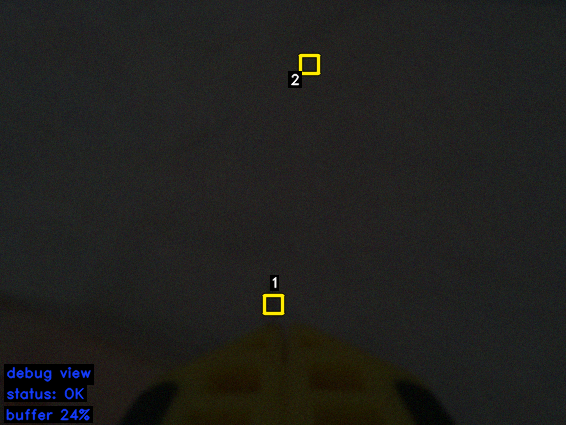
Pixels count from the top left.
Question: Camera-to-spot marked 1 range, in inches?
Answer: 7.0in

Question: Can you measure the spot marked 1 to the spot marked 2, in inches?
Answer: 6.3in

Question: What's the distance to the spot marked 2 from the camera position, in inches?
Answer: 9.3in

